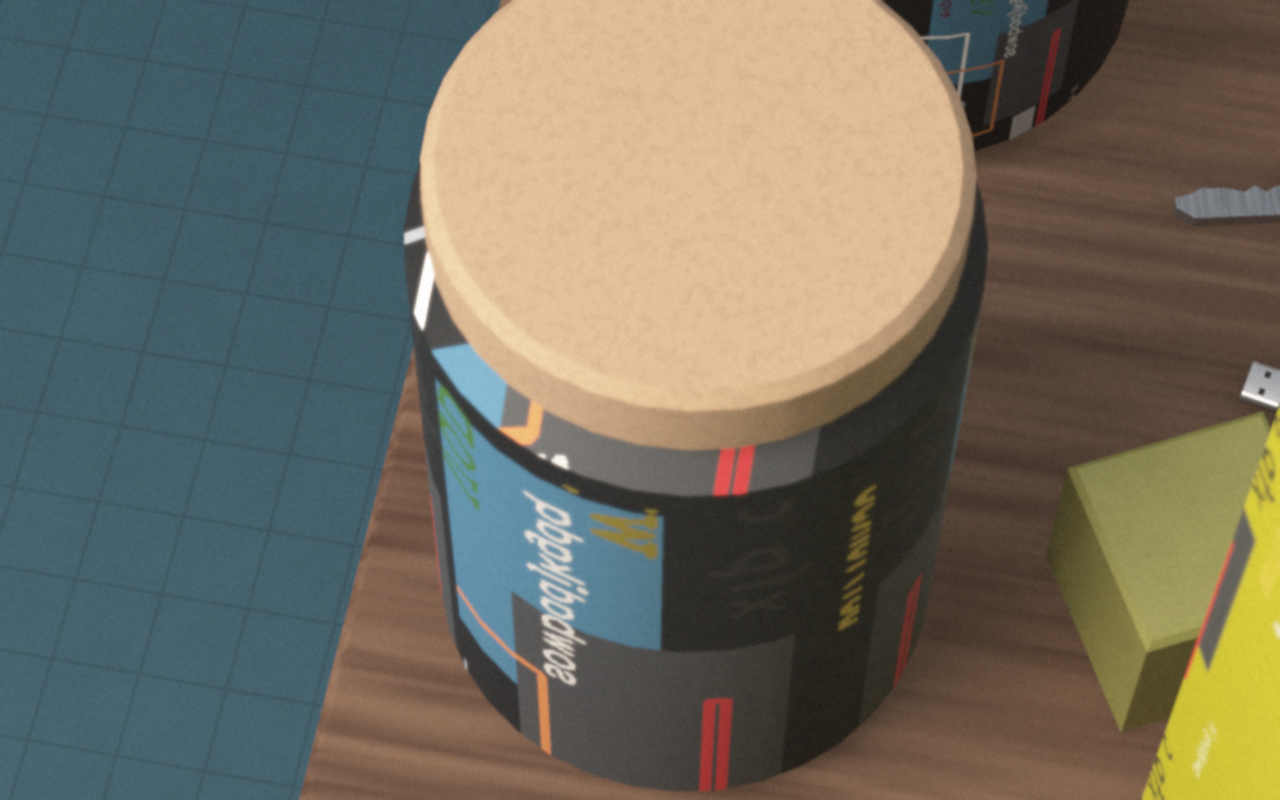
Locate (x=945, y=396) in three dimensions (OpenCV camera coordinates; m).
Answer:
(0.043, 0.000, 0.475)

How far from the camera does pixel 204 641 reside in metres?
1.248

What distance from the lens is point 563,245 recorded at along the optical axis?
455mm

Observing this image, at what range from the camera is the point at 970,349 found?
1.580 feet

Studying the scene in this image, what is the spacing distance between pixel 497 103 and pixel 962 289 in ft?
0.227

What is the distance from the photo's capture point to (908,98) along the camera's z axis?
1.531 ft

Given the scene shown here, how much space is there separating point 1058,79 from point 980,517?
0.082m

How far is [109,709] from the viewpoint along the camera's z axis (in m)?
1.235

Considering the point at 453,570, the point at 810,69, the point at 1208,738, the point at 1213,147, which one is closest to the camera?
the point at 1208,738

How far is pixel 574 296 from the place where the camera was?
17.77 inches

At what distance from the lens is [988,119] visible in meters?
0.604

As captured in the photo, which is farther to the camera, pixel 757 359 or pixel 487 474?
pixel 487 474

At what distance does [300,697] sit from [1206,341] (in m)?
0.686

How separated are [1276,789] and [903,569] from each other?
0.114 m

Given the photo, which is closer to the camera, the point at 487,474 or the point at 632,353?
the point at 632,353

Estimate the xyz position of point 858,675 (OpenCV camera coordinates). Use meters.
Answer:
(0.034, 0.043, 0.536)

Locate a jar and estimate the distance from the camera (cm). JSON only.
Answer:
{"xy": [692, 370], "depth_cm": 44.6}

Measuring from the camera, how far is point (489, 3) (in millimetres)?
1385
